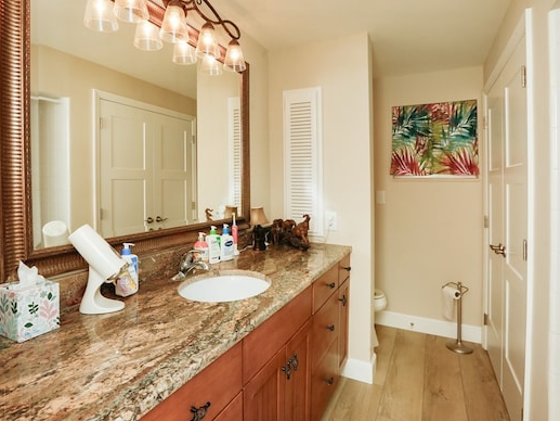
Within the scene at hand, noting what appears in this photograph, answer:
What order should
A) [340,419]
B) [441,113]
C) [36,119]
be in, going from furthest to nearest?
[441,113], [340,419], [36,119]

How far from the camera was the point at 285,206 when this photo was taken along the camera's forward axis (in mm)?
2364

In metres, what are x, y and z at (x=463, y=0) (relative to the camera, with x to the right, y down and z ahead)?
(0.97, -1.12, 1.76)

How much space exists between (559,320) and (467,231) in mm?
1677

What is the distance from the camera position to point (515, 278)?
1.79 metres

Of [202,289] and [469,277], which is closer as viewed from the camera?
[202,289]

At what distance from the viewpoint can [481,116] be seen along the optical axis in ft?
8.82

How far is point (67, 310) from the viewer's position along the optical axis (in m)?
0.99

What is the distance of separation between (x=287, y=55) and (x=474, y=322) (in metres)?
2.66

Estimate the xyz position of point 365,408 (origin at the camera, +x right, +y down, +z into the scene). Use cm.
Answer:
(50, 117, 194)

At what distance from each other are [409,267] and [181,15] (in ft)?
8.85

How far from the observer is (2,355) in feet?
2.38

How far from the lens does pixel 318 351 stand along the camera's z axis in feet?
5.37

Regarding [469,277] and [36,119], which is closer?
[36,119]

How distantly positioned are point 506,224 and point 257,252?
1.48 m

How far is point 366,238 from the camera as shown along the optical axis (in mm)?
2170

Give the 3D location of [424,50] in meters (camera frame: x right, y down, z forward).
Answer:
(1.05, -1.17, 2.40)

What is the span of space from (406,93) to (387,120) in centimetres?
28

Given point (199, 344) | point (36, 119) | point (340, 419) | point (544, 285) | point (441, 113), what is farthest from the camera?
point (441, 113)

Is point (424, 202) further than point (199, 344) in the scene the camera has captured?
Yes

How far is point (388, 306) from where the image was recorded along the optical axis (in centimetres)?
312

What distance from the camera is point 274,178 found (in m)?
2.39

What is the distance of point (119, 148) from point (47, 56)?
367mm
